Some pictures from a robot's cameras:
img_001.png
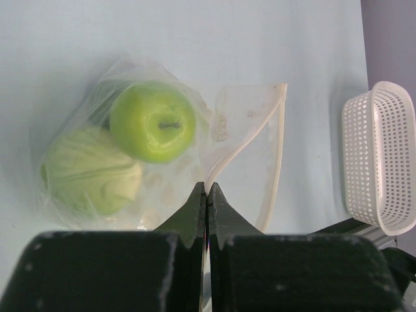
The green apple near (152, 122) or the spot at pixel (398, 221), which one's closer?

green apple near (152, 122)

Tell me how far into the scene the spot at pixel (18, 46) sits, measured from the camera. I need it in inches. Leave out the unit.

11.0

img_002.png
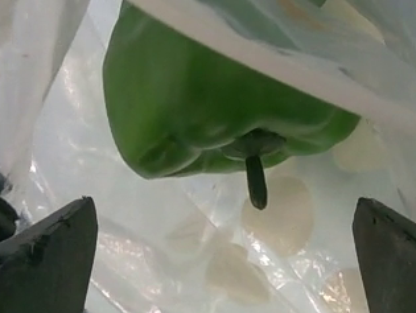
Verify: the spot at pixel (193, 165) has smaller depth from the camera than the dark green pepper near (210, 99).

no

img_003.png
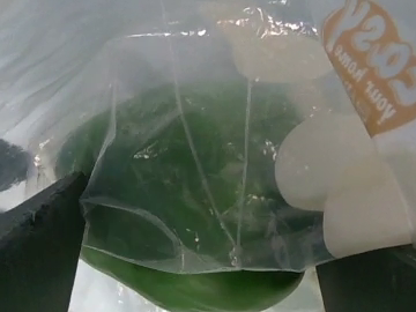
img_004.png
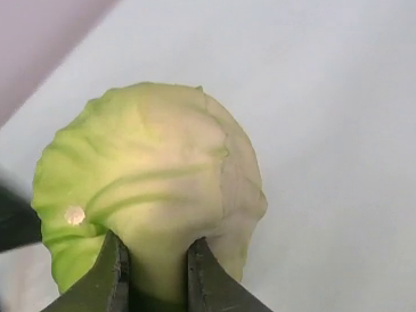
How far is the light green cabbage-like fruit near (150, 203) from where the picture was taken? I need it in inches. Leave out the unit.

5.2

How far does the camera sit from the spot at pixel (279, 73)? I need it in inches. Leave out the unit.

23.8

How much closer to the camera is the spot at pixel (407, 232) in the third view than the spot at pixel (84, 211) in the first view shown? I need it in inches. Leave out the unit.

7.0

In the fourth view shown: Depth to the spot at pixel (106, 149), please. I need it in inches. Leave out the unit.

5.6

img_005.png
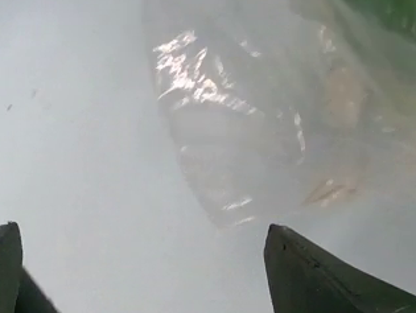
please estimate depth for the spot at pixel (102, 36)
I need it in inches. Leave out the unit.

12.3

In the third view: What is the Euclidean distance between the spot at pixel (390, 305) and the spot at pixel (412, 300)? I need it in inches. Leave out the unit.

0.4

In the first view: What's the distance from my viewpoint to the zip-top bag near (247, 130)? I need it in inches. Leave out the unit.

17.6

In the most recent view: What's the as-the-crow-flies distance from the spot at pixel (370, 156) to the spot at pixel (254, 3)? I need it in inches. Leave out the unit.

3.9

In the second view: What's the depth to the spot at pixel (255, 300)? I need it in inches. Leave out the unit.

9.6

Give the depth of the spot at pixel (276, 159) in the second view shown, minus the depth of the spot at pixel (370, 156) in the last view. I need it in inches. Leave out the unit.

-3.5

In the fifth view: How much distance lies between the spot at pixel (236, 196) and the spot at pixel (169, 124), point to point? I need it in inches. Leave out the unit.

2.2

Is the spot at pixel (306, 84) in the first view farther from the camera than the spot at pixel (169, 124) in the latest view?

yes

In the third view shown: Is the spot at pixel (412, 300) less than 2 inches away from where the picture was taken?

no

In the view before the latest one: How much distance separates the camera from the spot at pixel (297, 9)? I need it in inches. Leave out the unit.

25.7

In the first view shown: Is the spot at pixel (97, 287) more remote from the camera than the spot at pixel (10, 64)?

no

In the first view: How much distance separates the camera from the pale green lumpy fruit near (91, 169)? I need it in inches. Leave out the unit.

10.3

